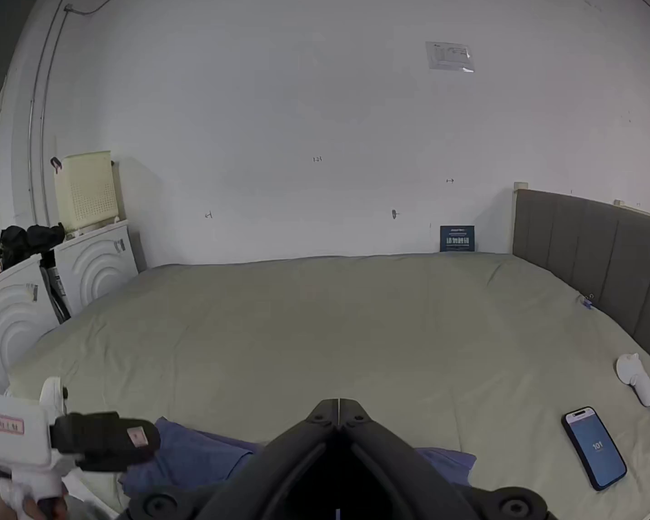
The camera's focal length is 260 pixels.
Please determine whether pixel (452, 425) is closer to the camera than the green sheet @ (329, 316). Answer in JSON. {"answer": true}
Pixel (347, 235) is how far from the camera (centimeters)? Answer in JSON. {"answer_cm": 125}
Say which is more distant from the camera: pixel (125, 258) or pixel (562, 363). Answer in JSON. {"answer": "pixel (125, 258)"}
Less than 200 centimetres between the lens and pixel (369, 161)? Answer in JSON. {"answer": true}
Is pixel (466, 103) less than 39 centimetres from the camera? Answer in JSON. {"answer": false}
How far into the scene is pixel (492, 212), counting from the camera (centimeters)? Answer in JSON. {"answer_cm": 108}
